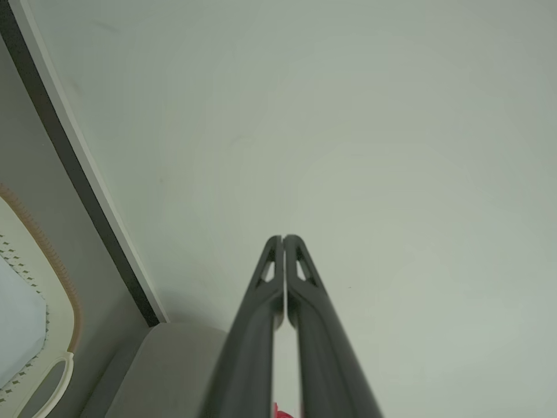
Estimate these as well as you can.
relative depth the surface at [528, 235] wrt the surface at [169, 46]:
0.140 m
camera-to-surface at [395, 42] distance:
0.452 m
the surface at [256, 26] observed depth:
0.451 m
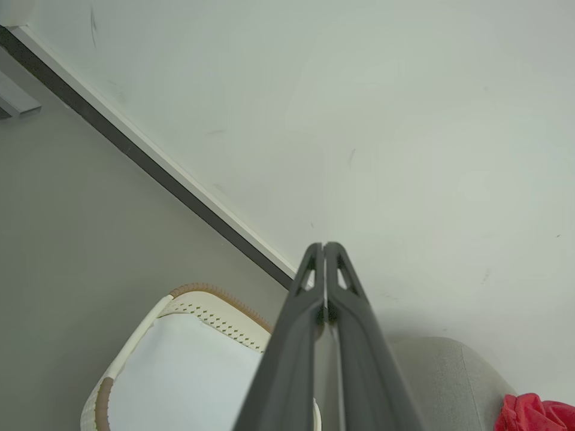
relative depth the surface at [250, 204] wrt the surface at [517, 99]:
0.235 m
camera-to-surface at [434, 241] distance:
0.612 m
the surface at [252, 125] observed depth:
0.569 m
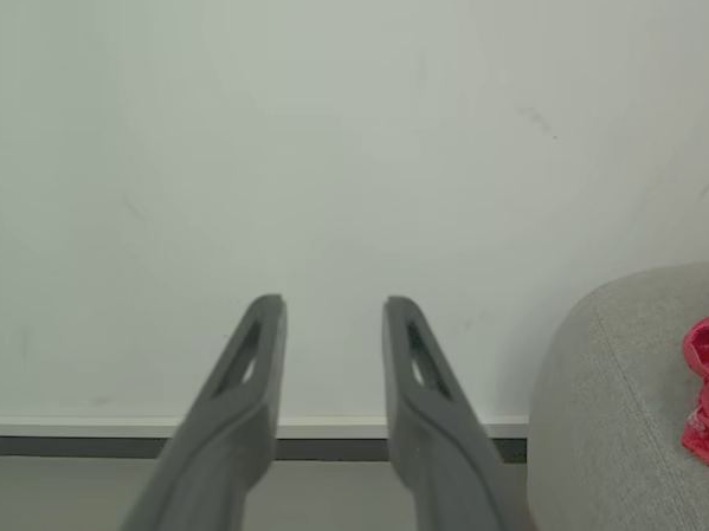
camera-to-surface at [253, 112] distance:
0.571 m
the surface at [534, 110] observed depth:
0.541 m
